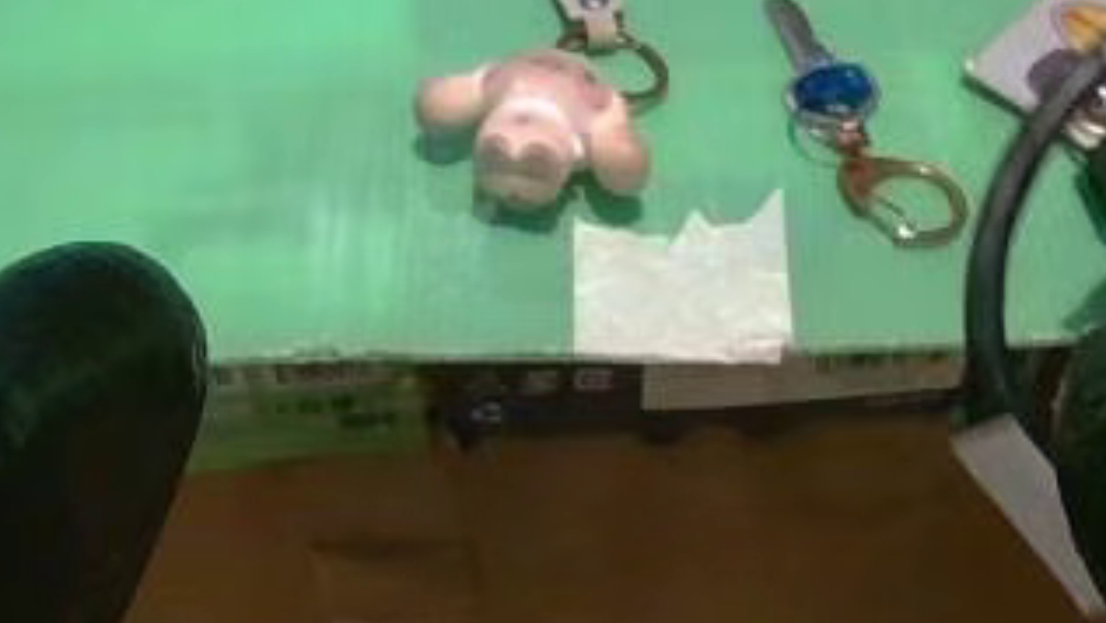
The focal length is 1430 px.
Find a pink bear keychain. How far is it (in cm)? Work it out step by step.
Pixel: (544, 110)
Edges: (521, 56), (544, 205)
Size in pixels = sqrt((544 - 521)**2 + (205 - 56)**2) = 151 px
Physical size ~ 3.3 cm
Distance from the camera = focal length * physical size / size in pixels = 1430 * 3.3 / 151 = 31.3 cm
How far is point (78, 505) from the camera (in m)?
0.081
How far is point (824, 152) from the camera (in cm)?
32.3
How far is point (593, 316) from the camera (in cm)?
29.7
